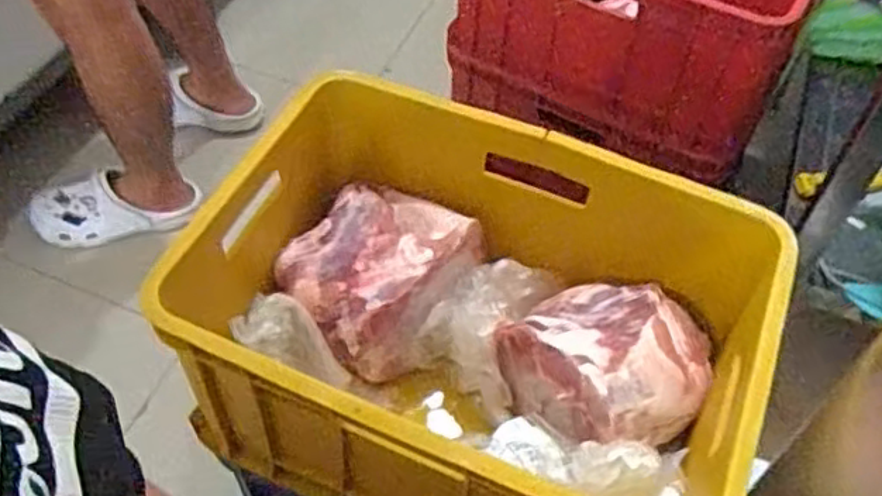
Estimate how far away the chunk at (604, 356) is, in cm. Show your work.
Endpoints: (498, 366), (712, 366)
Physical size ~ 21.1 cm
Apparent size = 712 - 498 = 214 px
Focal length ~ 820 px
Depth = focal length * physical size / apparent size = 820 * 21.1 / 214 = 80.9 cm
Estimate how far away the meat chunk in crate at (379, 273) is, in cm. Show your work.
Endpoints: (449, 209), (351, 373)
Physical size ~ 21.0 cm
Apparent size = sqrt((449 - 351)**2 + (373 - 209)**2) = 191 px
Depth = focal length * physical size / apparent size = 820 * 21.0 / 191 = 90.2 cm
